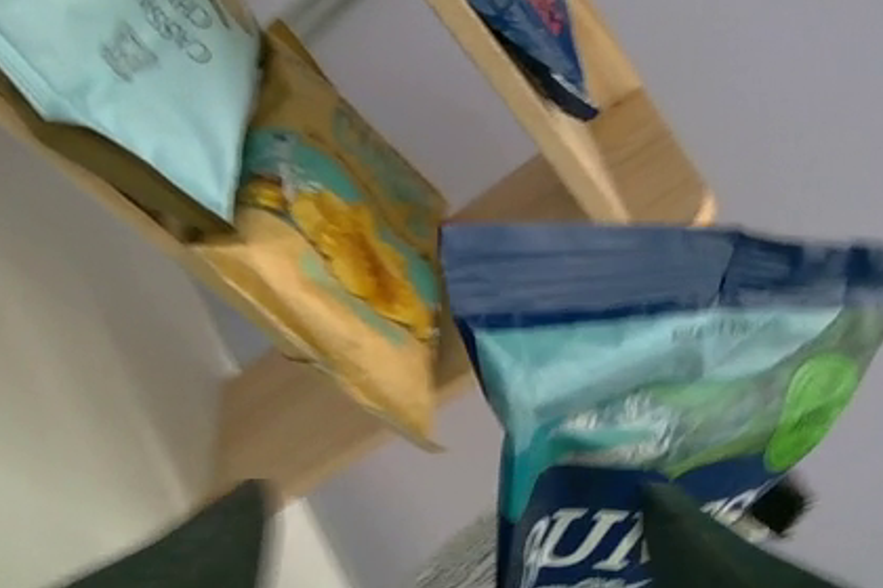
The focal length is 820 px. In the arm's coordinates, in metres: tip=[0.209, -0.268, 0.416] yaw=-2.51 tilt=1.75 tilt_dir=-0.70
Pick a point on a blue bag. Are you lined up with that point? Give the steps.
Blue bag: at (646, 353)
Where the gripper would land, going straight down: (459, 508)
Error right in the image ≈ 0.000 m
Error up in the image ≈ 0.015 m
Image right, in the arm's axes = (cos(yaw), sin(yaw)) = (cos(-2.51), sin(-2.51)) = (-0.807, -0.590)
Image up, in the arm's axes = (-sin(yaw), cos(yaw)) = (0.590, -0.807)
Move = error right × image right + error up × image up = 0.000 × (-0.807, -0.590) + 0.015 × (0.590, -0.807) = (0.009, -0.012) m
Goal = tip + move = (0.209, -0.268) + (0.009, -0.012) = (0.218, -0.280) m
Length of the move = √(0.009² + (-0.012)²) = 0.015 m
Lined up (within 0.02 m)? 0.015 < 0.02, so yes
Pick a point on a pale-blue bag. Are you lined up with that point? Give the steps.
Pale-blue bag: at (99, 5)
Where the gripper would land, going straight down: (459, 508)
Error right in the image ≈ -0.147 m
Error up in the image ≈ 0.341 m
Image right, in the arm's axes = (cos(yaw), sin(yaw)) = (cos(-2.51), sin(-2.51)) = (-0.807, -0.590)
Image up, in the arm's axes = (-sin(yaw), cos(yaw)) = (0.590, -0.807)
Move = error right × image right + error up × image up = -0.147 × (-0.807, -0.590) + 0.341 × (0.590, -0.807) = (0.320, -0.188) m
Goal = tip + move = (0.209, -0.268) + (0.320, -0.188) = (0.529, -0.456) m
Length of the move = √(0.320² + (-0.188)²) = 0.371 m
Lined up (within 0.02 m)? 0.371 ≥ 0.02, so no
